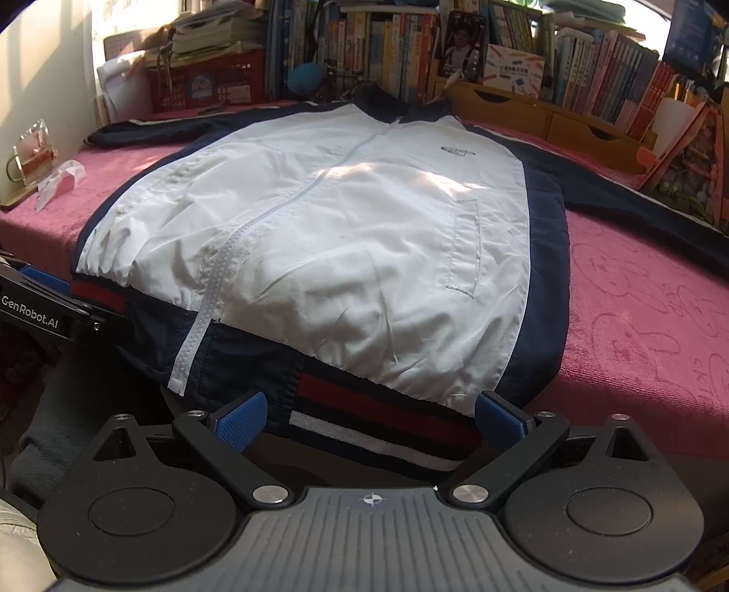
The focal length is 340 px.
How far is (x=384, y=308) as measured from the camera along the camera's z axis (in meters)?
0.18

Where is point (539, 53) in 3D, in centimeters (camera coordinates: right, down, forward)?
(34.4, -54.0, 48.8)

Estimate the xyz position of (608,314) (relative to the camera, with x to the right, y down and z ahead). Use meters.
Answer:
(0.172, 0.000, 0.208)

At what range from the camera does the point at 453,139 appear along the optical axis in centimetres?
43.3

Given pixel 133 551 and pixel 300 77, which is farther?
pixel 300 77

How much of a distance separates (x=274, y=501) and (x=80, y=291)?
281 mm

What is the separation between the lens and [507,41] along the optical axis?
0.49 metres

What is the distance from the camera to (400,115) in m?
0.53

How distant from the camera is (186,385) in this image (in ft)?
0.60

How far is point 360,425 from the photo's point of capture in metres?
0.18

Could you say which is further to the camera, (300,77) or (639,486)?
(300,77)

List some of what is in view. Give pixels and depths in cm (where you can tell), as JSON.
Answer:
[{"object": "glass mug", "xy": [30, 153]}, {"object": "red crate", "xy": [205, 82], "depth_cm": 60.9}, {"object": "white jacket", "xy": [328, 237], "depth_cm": 22.1}, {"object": "pink cloth", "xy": [638, 328], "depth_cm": 20.0}]

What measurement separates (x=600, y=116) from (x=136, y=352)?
83.5cm

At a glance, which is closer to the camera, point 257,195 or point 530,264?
point 530,264

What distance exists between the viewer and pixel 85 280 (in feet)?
0.69

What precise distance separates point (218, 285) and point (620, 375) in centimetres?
25.8

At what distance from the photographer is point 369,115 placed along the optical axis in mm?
499

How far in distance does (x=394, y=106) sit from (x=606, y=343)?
0.55 meters
